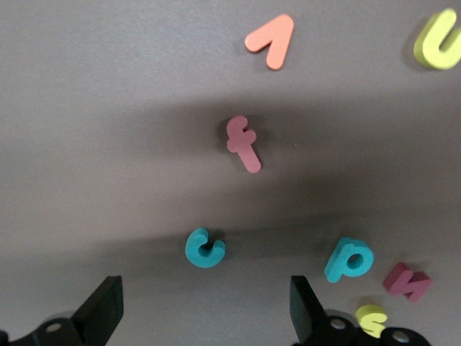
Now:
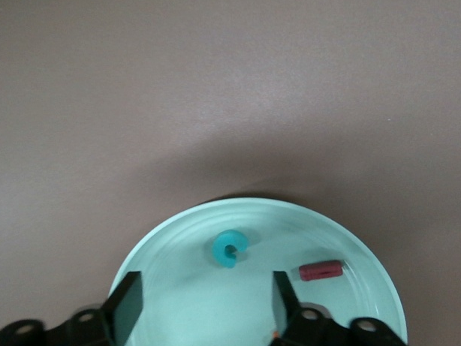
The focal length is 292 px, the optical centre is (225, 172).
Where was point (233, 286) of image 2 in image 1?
out of view
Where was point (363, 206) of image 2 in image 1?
out of view
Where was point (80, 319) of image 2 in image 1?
on the gripper
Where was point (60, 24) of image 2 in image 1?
out of view
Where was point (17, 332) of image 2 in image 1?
on the gripper
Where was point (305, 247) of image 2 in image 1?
out of view
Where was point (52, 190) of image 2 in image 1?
out of view
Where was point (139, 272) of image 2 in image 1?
on the gripper
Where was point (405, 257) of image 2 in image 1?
out of view
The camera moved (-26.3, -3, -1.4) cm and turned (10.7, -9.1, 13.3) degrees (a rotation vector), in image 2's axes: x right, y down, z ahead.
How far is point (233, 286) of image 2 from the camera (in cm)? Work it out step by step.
In image 1: out of view, so can't triangulate
Depth ≈ 20.5 cm
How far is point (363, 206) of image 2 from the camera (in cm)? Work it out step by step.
In image 1: out of view, so can't triangulate
Depth ≈ 19.5 cm
